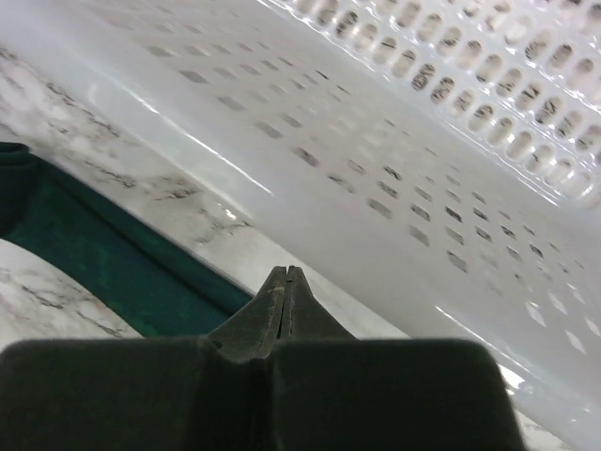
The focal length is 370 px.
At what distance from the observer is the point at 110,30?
76mm

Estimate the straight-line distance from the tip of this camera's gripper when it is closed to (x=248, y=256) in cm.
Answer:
5.0

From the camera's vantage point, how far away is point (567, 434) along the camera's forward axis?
0.235 feet

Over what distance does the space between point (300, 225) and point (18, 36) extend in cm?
6.7

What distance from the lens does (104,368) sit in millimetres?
32

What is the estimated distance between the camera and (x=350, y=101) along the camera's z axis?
12.5 centimetres

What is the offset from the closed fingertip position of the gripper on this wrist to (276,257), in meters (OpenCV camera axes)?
(-0.007, -0.004, 0.041)

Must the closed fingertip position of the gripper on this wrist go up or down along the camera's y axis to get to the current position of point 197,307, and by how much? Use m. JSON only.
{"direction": "down", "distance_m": 0.024}

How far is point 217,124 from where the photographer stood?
0.072m

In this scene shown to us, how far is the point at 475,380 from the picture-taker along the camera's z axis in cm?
3.1

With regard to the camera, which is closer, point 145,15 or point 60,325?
point 145,15

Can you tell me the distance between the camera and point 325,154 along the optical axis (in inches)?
3.38

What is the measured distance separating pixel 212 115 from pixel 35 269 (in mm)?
219

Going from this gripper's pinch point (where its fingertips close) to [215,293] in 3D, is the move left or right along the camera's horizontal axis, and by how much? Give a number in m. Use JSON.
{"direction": "left", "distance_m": 0.041}

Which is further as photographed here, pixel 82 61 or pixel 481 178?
pixel 481 178

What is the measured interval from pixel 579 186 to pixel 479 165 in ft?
0.142

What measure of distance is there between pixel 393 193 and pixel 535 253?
55 millimetres

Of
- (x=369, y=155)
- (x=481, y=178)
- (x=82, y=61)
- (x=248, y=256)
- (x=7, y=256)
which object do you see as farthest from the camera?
(x=7, y=256)

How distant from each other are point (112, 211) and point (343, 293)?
133 millimetres

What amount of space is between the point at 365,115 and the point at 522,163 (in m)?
0.076

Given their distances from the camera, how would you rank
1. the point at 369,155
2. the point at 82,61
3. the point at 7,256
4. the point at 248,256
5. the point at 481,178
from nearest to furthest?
the point at 82,61 < the point at 369,155 < the point at 481,178 < the point at 248,256 < the point at 7,256

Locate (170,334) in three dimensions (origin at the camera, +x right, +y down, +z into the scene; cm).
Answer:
(-7.5, 6.0, 20.8)

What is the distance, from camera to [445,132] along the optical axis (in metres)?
0.150

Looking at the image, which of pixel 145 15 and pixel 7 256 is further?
pixel 7 256

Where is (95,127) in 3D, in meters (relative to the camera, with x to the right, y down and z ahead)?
(-0.110, -0.053, 0.193)

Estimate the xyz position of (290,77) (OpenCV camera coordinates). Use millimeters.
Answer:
(-4, -46, 112)

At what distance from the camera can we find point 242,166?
2.73 inches
